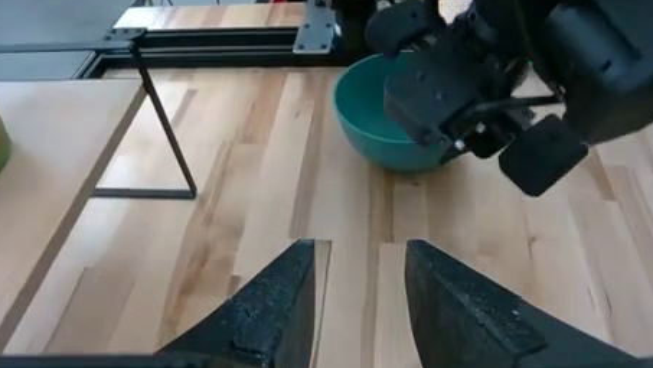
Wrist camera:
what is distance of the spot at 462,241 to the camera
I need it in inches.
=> 16.9 in
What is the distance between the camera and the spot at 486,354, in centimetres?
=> 6.6 cm
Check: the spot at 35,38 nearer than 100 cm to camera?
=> No
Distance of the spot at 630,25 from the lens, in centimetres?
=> 21.3 cm
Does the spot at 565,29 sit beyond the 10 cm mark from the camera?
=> Yes
